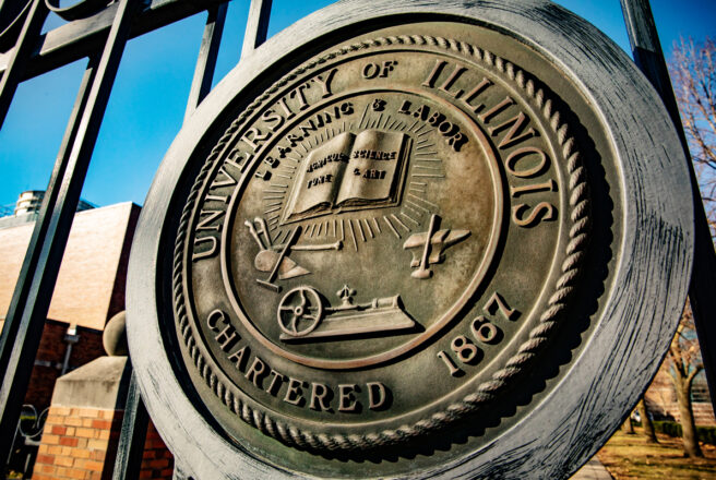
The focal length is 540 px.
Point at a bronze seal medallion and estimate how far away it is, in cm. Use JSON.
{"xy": [380, 244], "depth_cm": 68.0}
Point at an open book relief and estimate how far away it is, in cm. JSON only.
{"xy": [350, 175], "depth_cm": 72.8}
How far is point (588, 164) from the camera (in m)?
0.617
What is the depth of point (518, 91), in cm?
66.9
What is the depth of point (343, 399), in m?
0.624
